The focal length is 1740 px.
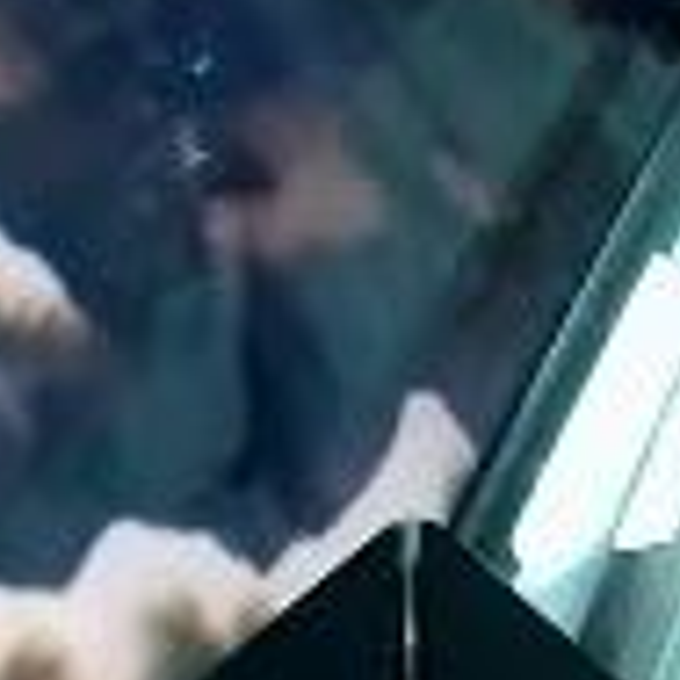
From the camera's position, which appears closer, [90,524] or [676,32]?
[90,524]

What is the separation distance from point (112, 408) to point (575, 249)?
304 mm

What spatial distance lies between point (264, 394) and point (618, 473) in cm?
21.7

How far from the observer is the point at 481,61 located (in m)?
0.786

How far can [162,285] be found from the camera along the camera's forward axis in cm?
60.7

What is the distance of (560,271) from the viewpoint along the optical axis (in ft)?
2.619

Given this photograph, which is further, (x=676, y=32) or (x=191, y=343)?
(x=676, y=32)

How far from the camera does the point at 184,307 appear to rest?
0.613 m

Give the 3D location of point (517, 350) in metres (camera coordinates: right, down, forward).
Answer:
(0.078, 0.005, 0.761)

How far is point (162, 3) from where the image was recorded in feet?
2.091

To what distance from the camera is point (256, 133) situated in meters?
0.660

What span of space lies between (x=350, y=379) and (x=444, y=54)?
0.173 m

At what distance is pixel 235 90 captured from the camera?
65.7 cm

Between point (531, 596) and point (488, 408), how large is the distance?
0.270 feet

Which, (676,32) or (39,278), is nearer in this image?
(39,278)

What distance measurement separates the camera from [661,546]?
799mm

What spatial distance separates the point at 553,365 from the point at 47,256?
29.2 cm

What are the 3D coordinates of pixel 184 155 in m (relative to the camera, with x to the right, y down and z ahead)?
(-0.056, -0.067, 0.628)

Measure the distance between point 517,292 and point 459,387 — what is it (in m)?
0.066

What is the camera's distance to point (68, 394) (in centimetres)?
56.6

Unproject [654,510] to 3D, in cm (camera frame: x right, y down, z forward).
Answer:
(14.6, 7.9, 80.1)
